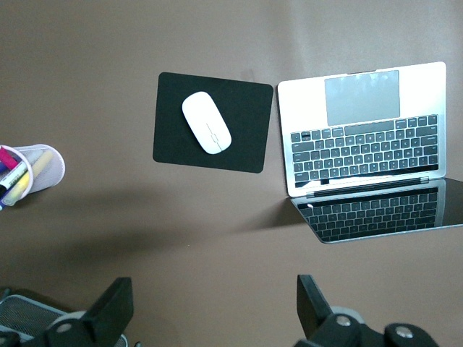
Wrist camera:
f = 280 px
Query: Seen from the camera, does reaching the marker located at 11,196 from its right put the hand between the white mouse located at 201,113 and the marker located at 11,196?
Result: yes
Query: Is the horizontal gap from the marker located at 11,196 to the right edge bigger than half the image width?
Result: yes
